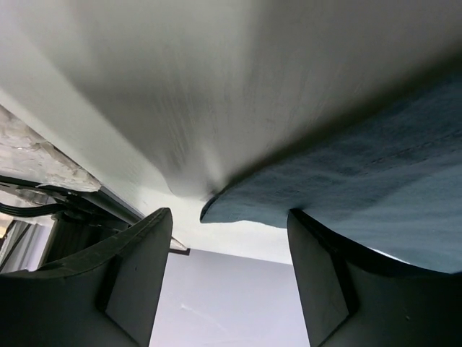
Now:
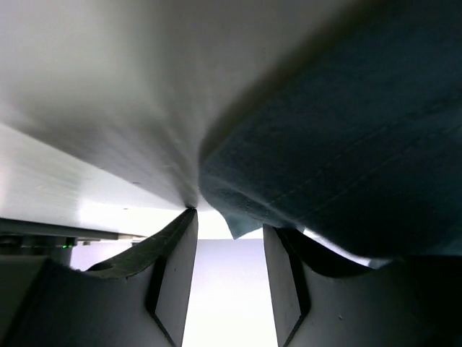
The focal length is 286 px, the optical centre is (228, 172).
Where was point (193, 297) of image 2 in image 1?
[194, 313]
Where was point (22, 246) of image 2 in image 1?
[89, 224]
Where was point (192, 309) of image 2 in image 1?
[190, 325]
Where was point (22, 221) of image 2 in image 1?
[111, 199]
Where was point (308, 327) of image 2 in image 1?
on the gripper
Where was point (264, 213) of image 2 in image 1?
on the gripper
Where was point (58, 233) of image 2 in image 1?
[127, 218]
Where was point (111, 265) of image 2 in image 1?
on the gripper
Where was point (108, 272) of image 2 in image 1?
on the gripper
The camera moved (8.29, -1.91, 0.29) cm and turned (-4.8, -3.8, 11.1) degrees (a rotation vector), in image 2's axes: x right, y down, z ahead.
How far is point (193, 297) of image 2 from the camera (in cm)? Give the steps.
Same point in image 1: (194, 313)
Lens distortion: small
With the camera's turn undone = (194, 313) rotated by (4.8, 3.8, -11.1) degrees = (238, 286)
Parallax in x = 238 - 193 = 45 px
Pixels from centre = 238 - 228 = 10 px
Depth = (focal length * move right - pixels from centre * move ahead) / parallax = (286 * 8.29 - 10 * 0.29) / 45 = (2370.94 - 2.9) / 45 = 2368.04 / 45 = 52.6 cm
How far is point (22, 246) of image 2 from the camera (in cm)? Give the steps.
Same point in image 1: (89, 224)
Lens distortion: small
With the camera's turn undone = (89, 224) rotated by (4.8, 3.8, -11.1) degrees = (123, 221)
Parallax in x = 123 - 22 = 101 px
Pixels from centre = 123 - 228 = -105 px
Depth = (focal length * move right - pixels from centre * move ahead) / parallax = (286 * 8.29 - (-105) * 0.29) / 101 = (2370.94 - (-30.45)) / 101 = 2401.39 / 101 = 23.8 cm
